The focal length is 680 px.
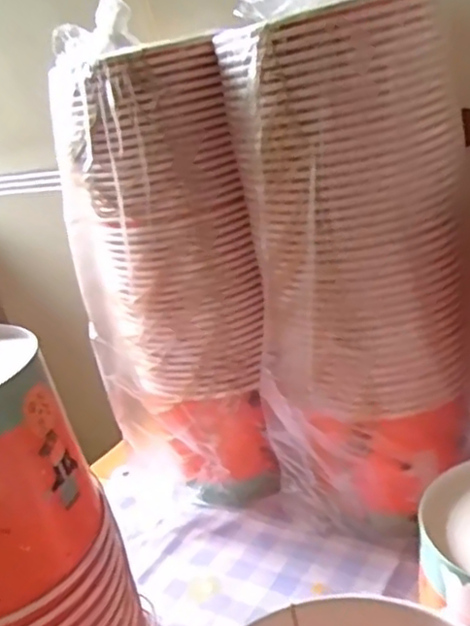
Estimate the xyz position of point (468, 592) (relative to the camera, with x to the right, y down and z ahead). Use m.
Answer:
(0.126, 0.151, 0.374)

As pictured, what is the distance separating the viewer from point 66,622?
416 mm

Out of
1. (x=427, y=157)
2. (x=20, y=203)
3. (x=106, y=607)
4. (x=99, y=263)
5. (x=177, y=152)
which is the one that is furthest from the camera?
(x=20, y=203)

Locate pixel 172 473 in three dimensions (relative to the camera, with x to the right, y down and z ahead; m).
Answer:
(-0.066, 0.169, 0.717)

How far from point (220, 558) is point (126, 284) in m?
0.267

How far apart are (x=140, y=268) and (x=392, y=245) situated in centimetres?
21.8

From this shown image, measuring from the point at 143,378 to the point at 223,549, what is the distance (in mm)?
181

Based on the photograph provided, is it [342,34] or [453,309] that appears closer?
[342,34]

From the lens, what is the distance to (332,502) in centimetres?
61.3

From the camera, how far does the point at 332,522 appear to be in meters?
0.621

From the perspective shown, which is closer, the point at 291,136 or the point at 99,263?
the point at 291,136

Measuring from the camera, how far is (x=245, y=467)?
0.670 metres

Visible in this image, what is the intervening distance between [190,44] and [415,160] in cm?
20.4

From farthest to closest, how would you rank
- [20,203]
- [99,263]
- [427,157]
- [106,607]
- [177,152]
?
[20,203] → [99,263] → [177,152] → [427,157] → [106,607]

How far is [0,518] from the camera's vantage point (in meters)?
0.380

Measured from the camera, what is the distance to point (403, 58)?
458 mm

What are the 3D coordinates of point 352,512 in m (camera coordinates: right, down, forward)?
(0.106, 0.180, 0.616)

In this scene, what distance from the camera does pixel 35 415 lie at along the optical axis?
1.326ft

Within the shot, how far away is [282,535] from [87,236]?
0.331 metres

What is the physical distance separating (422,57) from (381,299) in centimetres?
17.2

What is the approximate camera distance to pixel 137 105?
541 mm

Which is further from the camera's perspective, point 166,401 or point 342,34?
point 166,401

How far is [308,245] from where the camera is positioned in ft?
1.662
